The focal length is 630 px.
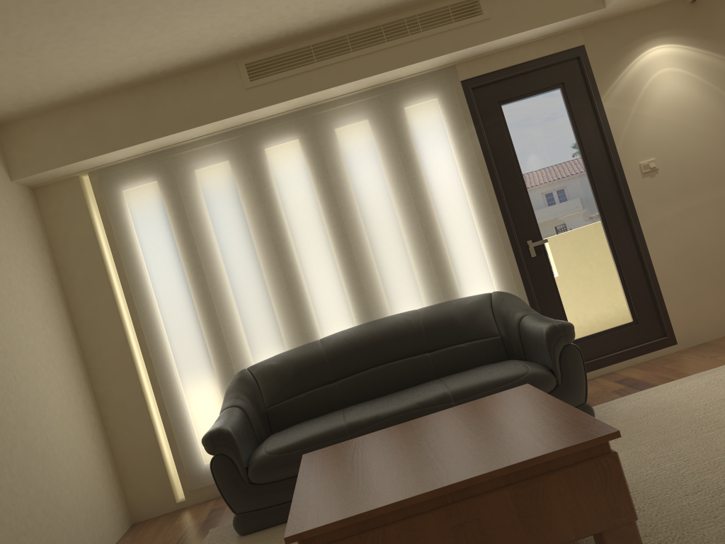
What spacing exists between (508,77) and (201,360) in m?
3.17

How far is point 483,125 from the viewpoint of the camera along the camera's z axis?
483cm

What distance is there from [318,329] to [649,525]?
9.06 ft

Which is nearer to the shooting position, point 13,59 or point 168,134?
point 13,59

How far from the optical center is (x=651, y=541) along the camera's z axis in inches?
90.5

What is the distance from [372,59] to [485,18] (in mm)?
865

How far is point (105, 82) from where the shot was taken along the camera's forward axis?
422cm

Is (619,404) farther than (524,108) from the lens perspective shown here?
No

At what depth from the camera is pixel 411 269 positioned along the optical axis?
15.6 feet

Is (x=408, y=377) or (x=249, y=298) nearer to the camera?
(x=408, y=377)

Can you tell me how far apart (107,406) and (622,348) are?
3.92m

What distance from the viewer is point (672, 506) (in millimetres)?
2501

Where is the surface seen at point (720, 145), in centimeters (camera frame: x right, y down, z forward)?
(278, -98, 487)

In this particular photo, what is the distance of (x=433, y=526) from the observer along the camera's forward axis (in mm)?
2123

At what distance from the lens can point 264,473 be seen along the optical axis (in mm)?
3633

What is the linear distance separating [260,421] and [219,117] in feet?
7.00

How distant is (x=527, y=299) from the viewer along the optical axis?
4768mm

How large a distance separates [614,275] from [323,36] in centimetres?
284

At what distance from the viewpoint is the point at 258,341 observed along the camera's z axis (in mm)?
4688

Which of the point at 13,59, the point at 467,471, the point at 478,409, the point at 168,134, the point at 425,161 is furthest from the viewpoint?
the point at 425,161

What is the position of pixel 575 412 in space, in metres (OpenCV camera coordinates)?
(0.84, 0.55, 2.47)

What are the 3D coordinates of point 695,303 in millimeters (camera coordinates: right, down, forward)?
(2564, 243, 4833)

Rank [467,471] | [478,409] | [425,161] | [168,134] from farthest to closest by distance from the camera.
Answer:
[425,161] → [168,134] → [478,409] → [467,471]
